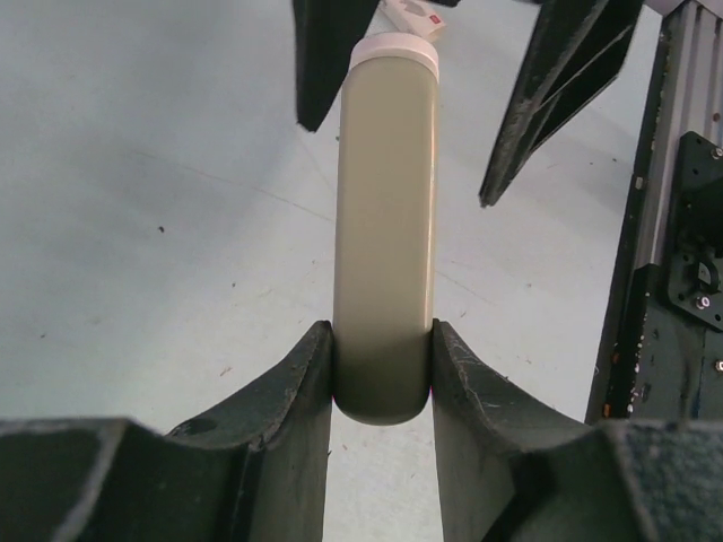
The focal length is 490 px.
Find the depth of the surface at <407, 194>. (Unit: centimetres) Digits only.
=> 13.2
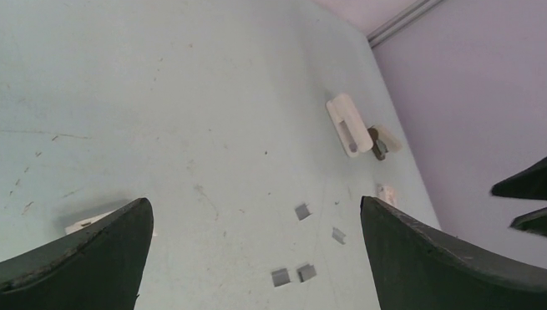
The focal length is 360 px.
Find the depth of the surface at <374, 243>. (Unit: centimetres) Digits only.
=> 13.3
